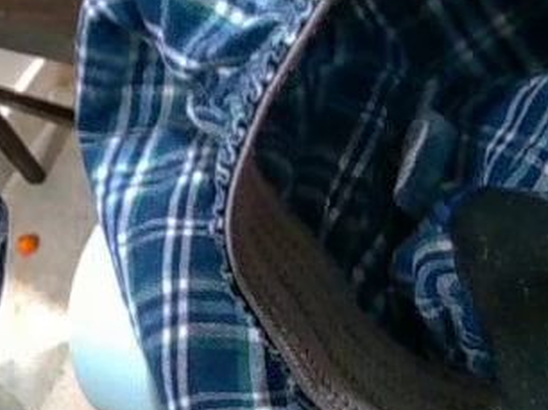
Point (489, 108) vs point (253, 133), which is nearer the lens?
Point (253, 133).
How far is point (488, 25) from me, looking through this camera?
5.9 inches.
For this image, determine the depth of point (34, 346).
38.8 inches.
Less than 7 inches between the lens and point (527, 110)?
Yes.
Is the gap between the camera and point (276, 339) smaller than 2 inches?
No.
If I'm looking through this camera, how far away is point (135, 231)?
6.2 inches.
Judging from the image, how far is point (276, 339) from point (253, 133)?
1.4 inches.
